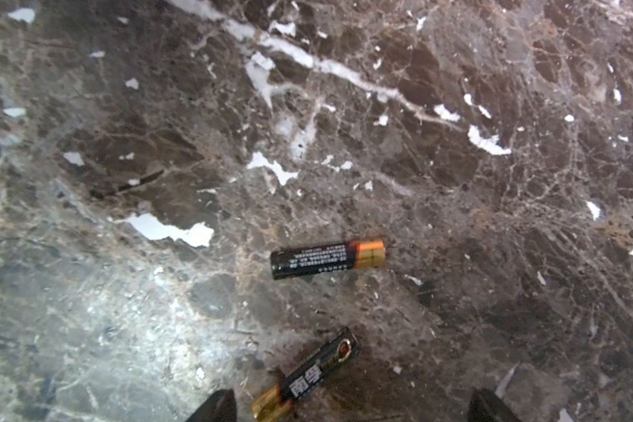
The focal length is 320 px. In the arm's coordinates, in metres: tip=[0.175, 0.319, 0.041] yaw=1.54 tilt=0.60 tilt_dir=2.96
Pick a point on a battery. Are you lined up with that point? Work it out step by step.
Battery: pixel (299, 261)
Spot straight below the gripper: (339, 374)
Error right in the picture ≈ -0.015 m
Error up in the picture ≈ 0.041 m
Picture right, in the arm's axes = (cos(yaw), sin(yaw)) = (cos(1.54), sin(1.54)) = (0.031, 1.000)
Picture up, in the arm's axes = (-sin(yaw), cos(yaw)) = (-1.000, 0.031)
Move = error right * picture right + error up * picture up = -0.015 * (0.031, 1.000) + 0.041 * (-1.000, 0.031) = (-0.041, -0.014) m
Goal = tip + move = (0.175, 0.319) + (-0.041, -0.014) = (0.134, 0.305) m
Length of the move = sqrt((-0.041)^2 + (-0.014)^2) = 0.043 m
Lined up (within 0.02 m)? 0.043 >= 0.02, so no
